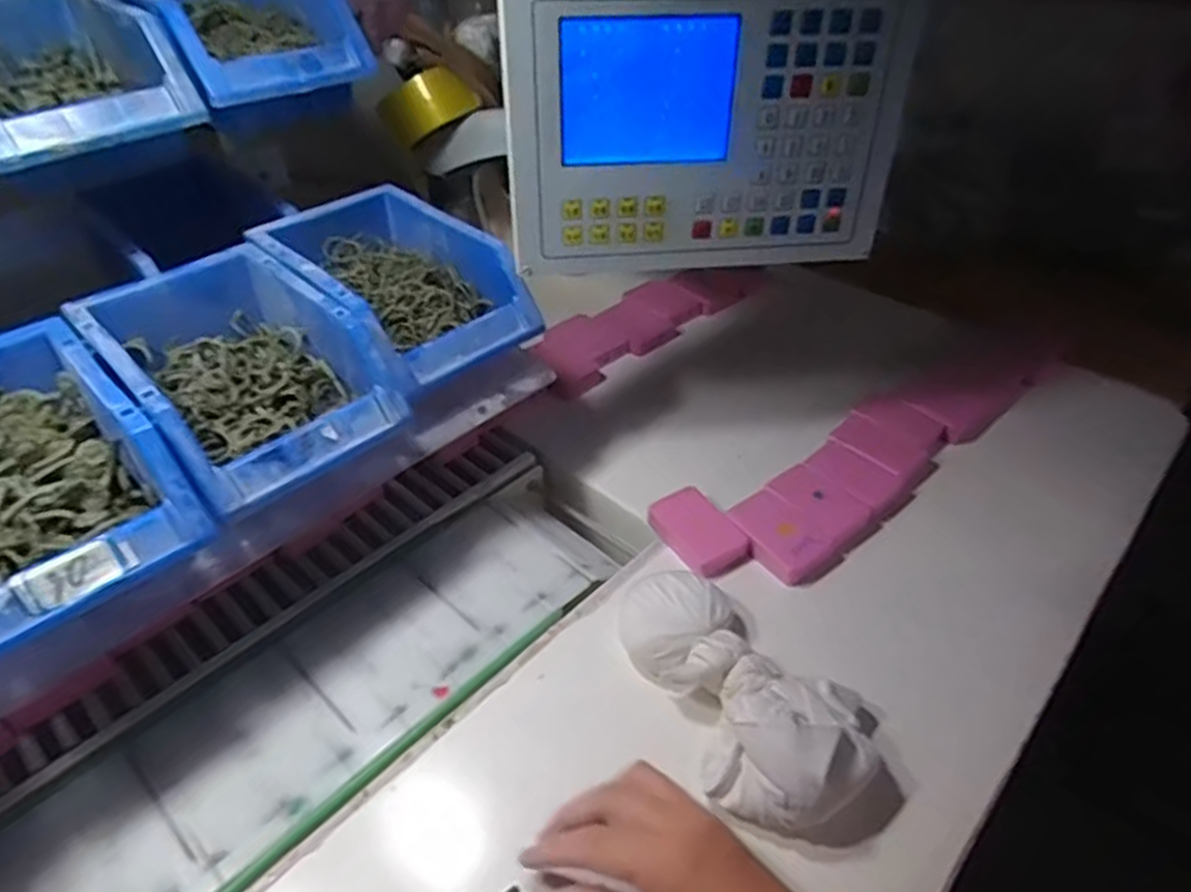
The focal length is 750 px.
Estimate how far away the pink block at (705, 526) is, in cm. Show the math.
Endpoints: (663, 497), (734, 567)
True span ≈ 7.4 cm
Span in the image = sqrt((734 - 663)^2 + (567 - 497)^2) = 100 px
Depth = focal length * true span / span in the image = 750 * 7.4 / 100 = 55.5 cm
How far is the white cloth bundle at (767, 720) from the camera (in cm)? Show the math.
Endpoints: (618, 611), (862, 797)
True span ≈ 18.2 cm
Span in the image = sqrt((862 - 618)^2 + (797 - 611)^2) = 307 px
Depth = focal length * true span / span in the image = 750 * 18.2 / 307 = 44.5 cm
